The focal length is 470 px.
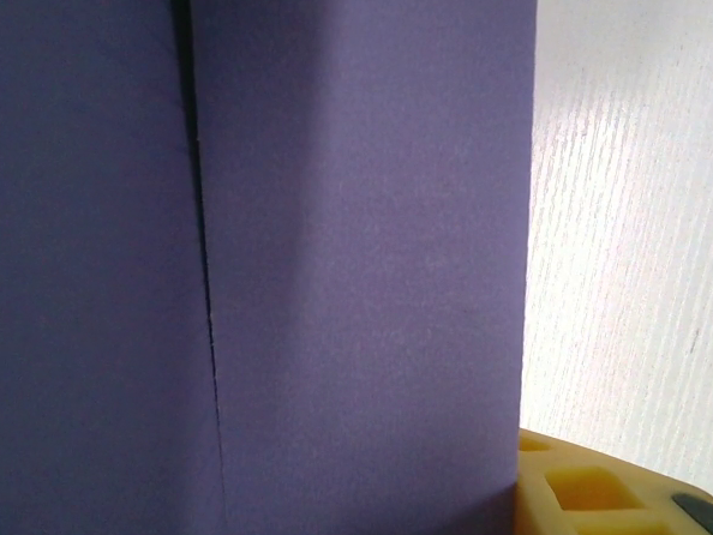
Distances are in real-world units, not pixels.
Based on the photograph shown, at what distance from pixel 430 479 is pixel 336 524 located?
14 mm

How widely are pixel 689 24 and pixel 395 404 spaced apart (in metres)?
0.166

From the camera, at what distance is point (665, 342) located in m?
0.167

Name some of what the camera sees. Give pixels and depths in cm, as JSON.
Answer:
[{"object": "purple card", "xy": [359, 227], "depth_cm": 5.7}]

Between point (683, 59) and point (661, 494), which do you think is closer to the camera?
point (661, 494)

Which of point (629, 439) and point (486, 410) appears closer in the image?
point (486, 410)

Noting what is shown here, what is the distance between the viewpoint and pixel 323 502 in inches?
2.37

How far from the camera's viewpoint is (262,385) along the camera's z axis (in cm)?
5.9

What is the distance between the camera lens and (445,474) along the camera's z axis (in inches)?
2.41

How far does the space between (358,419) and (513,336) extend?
2.2 cm

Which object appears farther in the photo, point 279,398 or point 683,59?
point 683,59

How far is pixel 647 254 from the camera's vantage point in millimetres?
162

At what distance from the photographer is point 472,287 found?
5.9 cm

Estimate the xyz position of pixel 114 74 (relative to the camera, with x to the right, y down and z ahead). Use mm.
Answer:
(-26, -20, 50)

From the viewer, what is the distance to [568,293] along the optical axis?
163 mm

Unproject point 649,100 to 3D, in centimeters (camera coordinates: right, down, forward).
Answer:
(9.6, -5.5, 15.4)

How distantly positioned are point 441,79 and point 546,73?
118 millimetres

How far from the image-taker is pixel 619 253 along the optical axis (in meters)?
0.162
